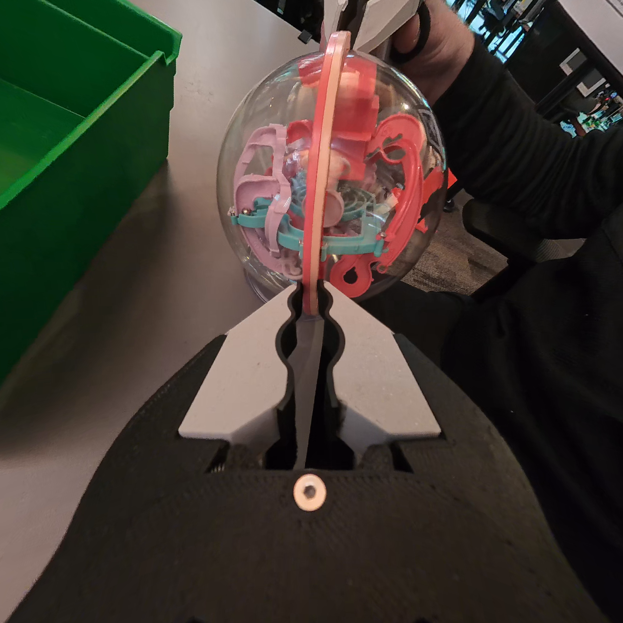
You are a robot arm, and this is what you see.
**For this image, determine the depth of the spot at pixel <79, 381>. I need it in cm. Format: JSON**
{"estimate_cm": 17.2}

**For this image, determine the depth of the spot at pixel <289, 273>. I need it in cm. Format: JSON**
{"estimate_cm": 14.4}

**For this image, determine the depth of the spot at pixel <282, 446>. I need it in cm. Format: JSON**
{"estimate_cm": 20.4}

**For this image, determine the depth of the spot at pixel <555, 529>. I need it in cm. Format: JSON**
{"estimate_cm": 20.8}

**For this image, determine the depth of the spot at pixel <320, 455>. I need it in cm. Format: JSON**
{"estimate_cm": 21.4}

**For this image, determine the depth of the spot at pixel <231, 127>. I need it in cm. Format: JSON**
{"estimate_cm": 14.2}

